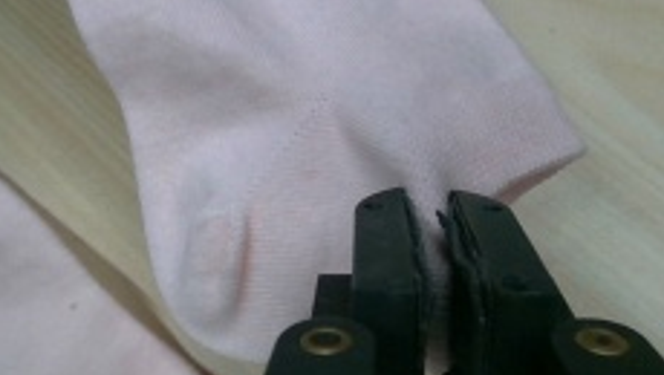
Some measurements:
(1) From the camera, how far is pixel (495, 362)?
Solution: 7.4 cm
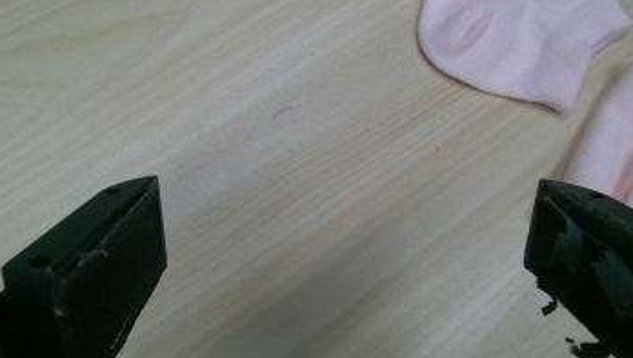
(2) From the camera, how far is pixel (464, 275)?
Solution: 14.2 cm
